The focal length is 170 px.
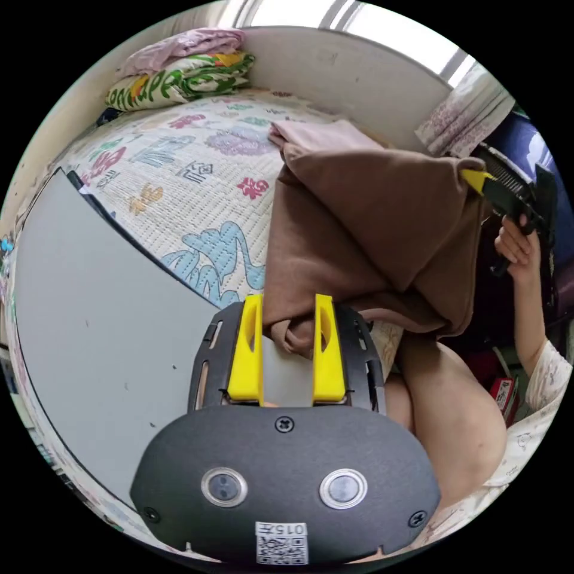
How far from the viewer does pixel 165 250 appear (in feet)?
0.61

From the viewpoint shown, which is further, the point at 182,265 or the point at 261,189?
the point at 261,189

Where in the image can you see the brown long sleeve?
[371, 220]

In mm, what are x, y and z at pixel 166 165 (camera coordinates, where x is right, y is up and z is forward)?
(-267, 274, 238)

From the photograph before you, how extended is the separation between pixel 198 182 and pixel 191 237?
5.01 inches

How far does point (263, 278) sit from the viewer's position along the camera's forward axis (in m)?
0.21

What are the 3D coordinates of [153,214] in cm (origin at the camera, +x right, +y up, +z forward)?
(-22.0, 12.6, 20.0)

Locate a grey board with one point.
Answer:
(89, 298)

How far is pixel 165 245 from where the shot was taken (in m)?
0.19

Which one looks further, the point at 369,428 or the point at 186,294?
the point at 186,294

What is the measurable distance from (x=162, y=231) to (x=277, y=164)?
263 mm

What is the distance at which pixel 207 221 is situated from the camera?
0.22 m

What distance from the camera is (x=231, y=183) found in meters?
0.25

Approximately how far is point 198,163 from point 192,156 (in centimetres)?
4.2

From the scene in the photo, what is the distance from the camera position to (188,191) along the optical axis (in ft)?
0.74

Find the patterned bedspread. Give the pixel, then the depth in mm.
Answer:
[198, 180], 239 mm

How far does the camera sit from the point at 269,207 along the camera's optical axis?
252 mm

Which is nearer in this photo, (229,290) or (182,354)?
(182,354)

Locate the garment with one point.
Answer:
(292, 334)

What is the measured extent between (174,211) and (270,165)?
0.688 feet

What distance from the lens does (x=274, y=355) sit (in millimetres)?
171
